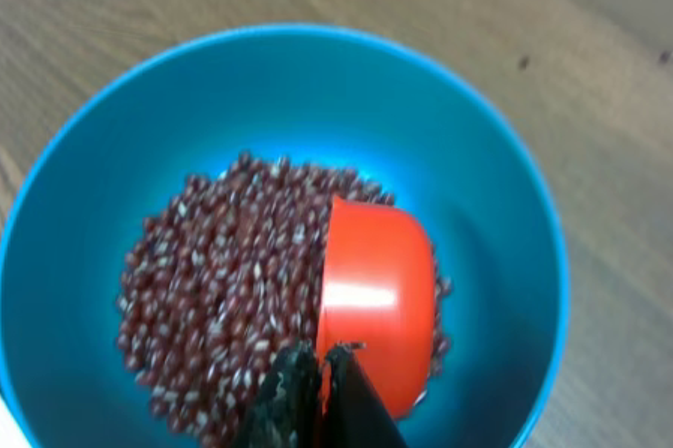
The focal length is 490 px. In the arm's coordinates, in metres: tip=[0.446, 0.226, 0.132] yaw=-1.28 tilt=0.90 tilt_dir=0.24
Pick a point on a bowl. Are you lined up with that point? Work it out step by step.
Bowl: at (315, 93)
Going straight down, the gripper lands at: (311, 412)
Offset right in the picture ~ -0.003 m
Offset up in the picture ~ 0.117 m
Picture right, in the arm's axes = (cos(yaw), sin(yaw)) = (cos(-1.28), sin(-1.28)) = (0.287, -0.958)
Picture up, in the arm's axes = (-sin(yaw), cos(yaw)) = (0.958, 0.287)
Move = offset right * picture right + offset up * picture up = -0.003 * (0.287, -0.958) + 0.117 * (0.958, 0.287) = (0.111, 0.036) m
Target = tip + move = (0.446, 0.226) + (0.111, 0.036) = (0.557, 0.262) m
Length of the move = sqrt(0.111**2 + 0.036**2) = 0.117 m
Lined up (within 0.02 m)? 0.117 >= 0.02, so no
